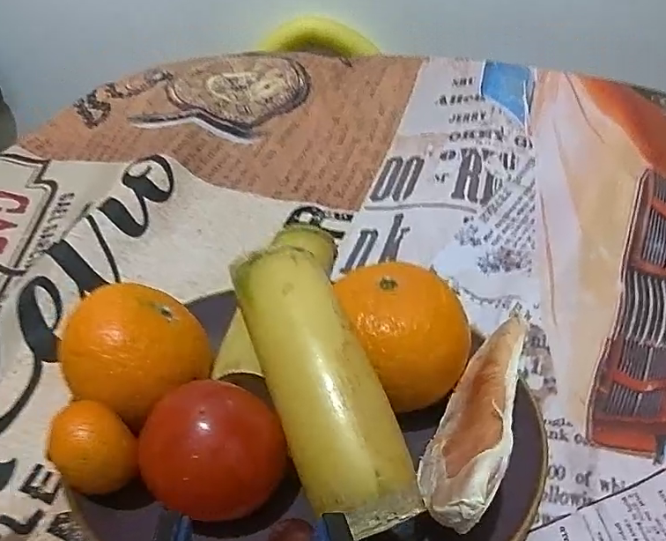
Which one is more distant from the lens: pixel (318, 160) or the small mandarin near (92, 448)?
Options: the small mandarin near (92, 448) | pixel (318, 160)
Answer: pixel (318, 160)
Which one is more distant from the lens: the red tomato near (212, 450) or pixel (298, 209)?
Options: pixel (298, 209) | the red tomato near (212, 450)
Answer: pixel (298, 209)
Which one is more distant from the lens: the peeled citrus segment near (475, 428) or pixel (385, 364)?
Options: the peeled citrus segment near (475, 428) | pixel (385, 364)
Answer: pixel (385, 364)
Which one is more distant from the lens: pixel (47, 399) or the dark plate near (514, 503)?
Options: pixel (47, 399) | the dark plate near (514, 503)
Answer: pixel (47, 399)
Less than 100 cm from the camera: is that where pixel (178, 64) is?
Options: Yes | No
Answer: Yes
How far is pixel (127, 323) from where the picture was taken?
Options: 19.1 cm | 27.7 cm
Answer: 19.1 cm
